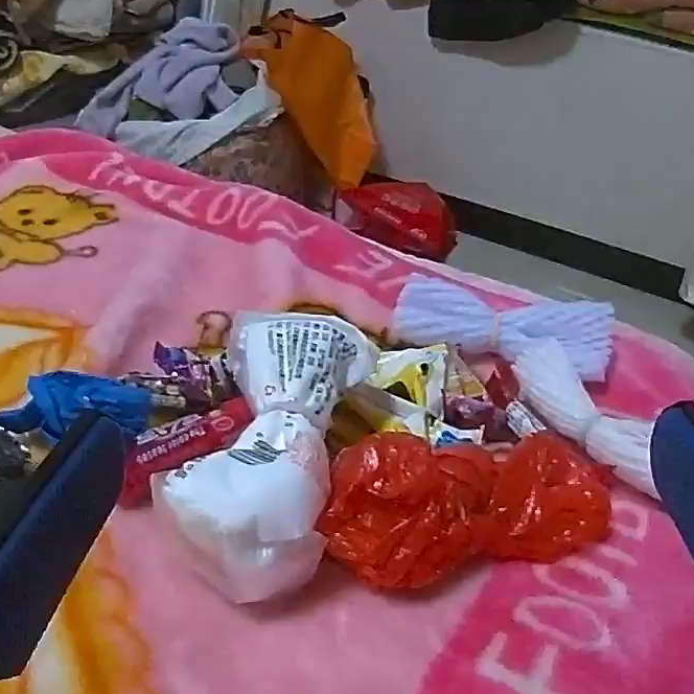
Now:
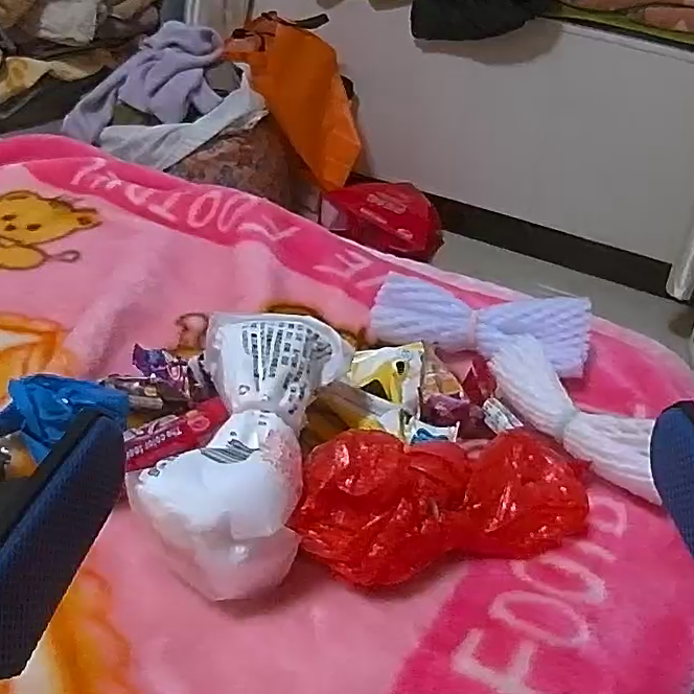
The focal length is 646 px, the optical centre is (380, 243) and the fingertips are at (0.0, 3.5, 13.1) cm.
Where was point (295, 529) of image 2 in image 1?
[322, 532]
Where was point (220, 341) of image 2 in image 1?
[244, 340]
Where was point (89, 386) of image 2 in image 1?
[110, 383]
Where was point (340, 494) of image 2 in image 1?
[368, 497]
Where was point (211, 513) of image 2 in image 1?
[239, 515]
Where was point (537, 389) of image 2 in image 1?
[560, 392]
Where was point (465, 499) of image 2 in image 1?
[491, 502]
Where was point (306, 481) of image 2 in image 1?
[334, 483]
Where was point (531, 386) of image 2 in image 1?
[554, 389]
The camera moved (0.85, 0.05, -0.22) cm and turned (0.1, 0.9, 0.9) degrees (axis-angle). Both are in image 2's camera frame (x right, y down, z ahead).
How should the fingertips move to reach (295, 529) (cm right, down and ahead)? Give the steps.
In image 1: (322, 532)
Lens distortion: too large to triangulate
Depth ~ 24.2 cm
Right of the camera ~ -3.4 cm
Down from the camera ~ 11.6 cm
Offset = (right, down, depth) - fingertips = (-3.4, 11.6, 24.2) - (0.0, 3.5, 13.1) = (-3.4, 8.1, 11.1) cm
Between the fingers? no
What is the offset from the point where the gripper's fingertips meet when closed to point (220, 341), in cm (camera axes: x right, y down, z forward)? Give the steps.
In image 1: (244, 340)
Lens distortion: too large to triangulate
Depth ~ 33.1 cm
Right of the camera ~ -8.5 cm
Down from the camera ~ 5.2 cm
Offset = (right, down, depth) - fingertips = (-8.5, 5.2, 33.1) - (0.0, 3.5, 13.1) = (-8.5, 1.7, 20.0) cm
Between the fingers? no
